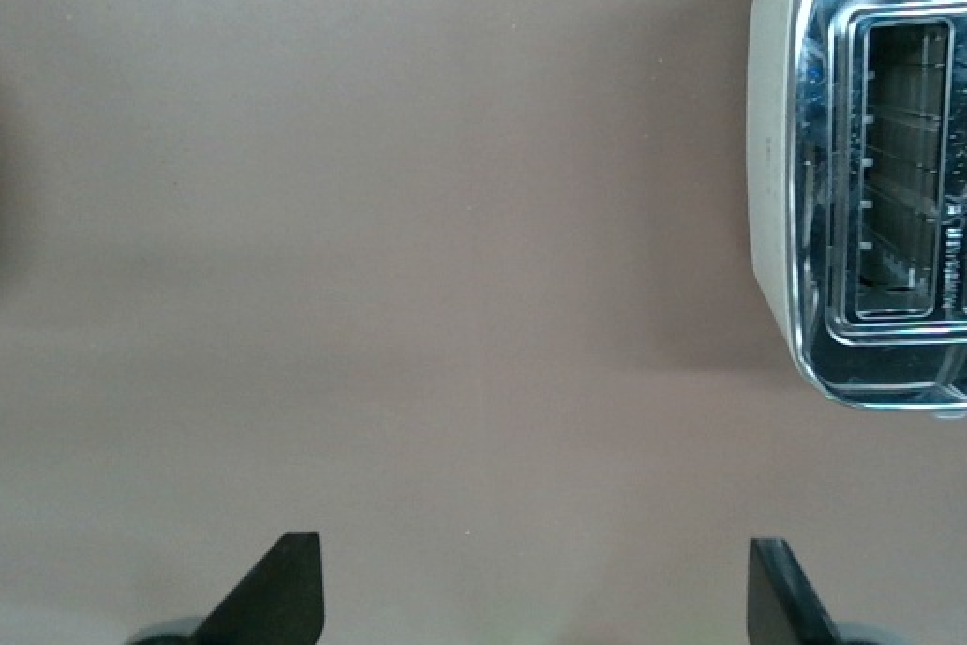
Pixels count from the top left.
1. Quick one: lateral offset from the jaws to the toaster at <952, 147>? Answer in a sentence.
Compared with the fingertips, the toaster at <952, 147> sits off to the side by 18.1 centimeters to the right.
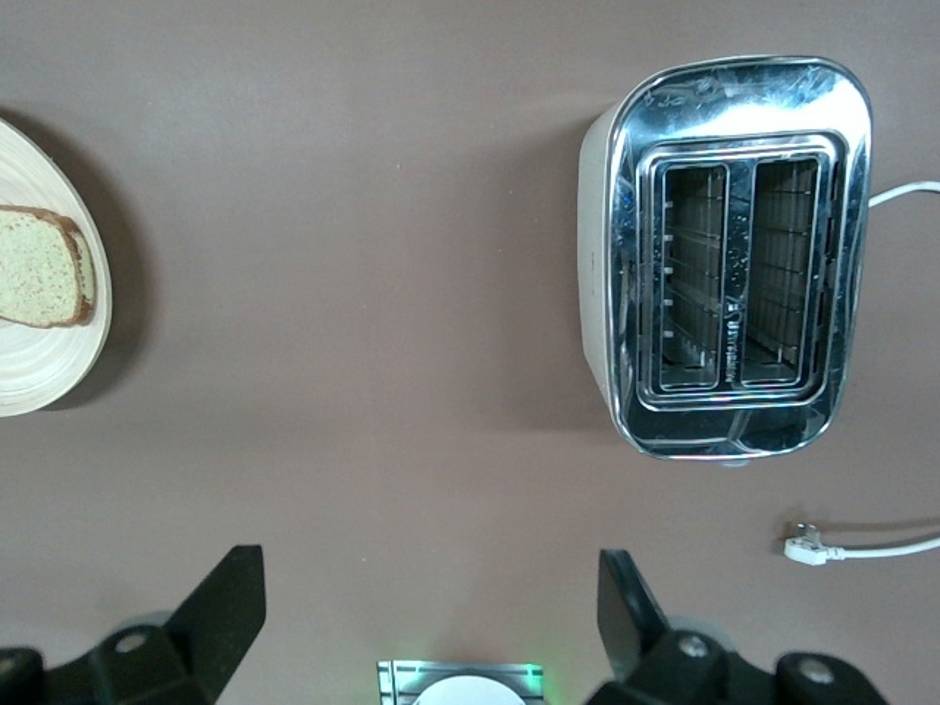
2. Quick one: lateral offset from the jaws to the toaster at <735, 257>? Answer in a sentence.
Compared with the fingertips, the toaster at <735, 257> sits off to the side by 17.3 centimeters to the right.
